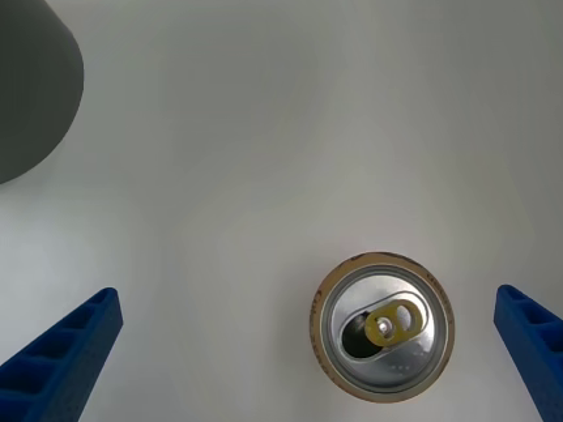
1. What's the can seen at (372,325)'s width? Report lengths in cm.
6.3 centimeters.
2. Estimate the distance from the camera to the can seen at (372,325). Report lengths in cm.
22.0 centimeters.
